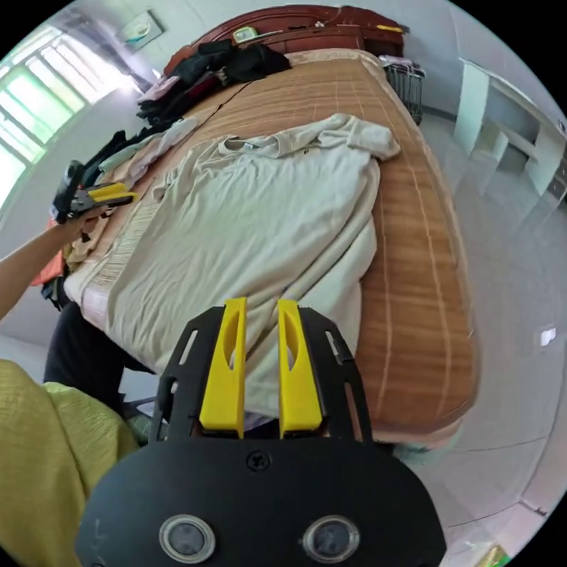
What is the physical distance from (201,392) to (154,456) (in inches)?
1.11

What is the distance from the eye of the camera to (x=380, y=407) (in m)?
0.149

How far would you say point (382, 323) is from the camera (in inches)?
7.33

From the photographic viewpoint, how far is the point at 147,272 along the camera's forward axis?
0.316m

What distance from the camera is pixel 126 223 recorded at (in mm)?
461

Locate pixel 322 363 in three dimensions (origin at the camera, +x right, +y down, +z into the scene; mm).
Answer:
(17, 32, 77)

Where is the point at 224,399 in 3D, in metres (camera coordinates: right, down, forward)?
(-0.020, 0.040, 0.059)

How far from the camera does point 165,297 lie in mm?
262

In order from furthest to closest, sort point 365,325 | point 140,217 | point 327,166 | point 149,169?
point 149,169 > point 140,217 > point 327,166 > point 365,325

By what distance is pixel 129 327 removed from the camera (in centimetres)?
26.2

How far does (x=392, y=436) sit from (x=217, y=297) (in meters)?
0.252

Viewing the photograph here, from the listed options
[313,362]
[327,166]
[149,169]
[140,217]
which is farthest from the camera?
[149,169]

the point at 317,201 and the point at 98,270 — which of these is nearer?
the point at 317,201

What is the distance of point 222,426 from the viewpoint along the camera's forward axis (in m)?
0.051

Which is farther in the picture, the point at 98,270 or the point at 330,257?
the point at 98,270

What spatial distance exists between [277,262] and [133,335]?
0.253 meters

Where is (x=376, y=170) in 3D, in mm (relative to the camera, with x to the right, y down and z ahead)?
(158, -191, 294)

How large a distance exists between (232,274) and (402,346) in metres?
0.215

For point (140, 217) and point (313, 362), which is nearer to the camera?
point (313, 362)

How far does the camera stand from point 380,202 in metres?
0.274

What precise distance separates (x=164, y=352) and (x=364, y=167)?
1.351 ft

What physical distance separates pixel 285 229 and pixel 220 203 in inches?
6.35

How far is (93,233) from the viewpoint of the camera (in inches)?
19.93
